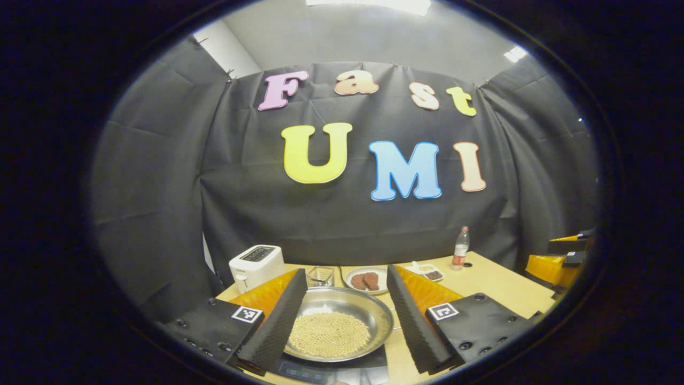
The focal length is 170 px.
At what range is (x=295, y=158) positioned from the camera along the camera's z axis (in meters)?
0.799

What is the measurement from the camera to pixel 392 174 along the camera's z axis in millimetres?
803

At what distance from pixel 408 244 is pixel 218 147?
121.2 cm

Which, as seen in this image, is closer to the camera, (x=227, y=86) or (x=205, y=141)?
(x=205, y=141)

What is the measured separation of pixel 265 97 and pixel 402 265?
1331 mm

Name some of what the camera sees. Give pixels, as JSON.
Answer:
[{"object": "pot", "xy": [337, 323]}, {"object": "black cooktop", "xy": [331, 370]}]

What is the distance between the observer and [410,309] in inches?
2.67

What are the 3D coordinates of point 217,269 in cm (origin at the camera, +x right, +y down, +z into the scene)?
(-78.1, 53.0, 76.3)

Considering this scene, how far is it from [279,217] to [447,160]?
0.949m

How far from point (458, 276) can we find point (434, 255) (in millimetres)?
239

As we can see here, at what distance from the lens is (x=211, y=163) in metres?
0.758

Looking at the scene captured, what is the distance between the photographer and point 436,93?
32.34 inches

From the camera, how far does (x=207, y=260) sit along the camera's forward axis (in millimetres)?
696

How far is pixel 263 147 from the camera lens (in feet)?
2.618

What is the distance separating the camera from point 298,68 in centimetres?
84.7

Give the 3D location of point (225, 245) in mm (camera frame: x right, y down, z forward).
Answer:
(-662, 328, 768)
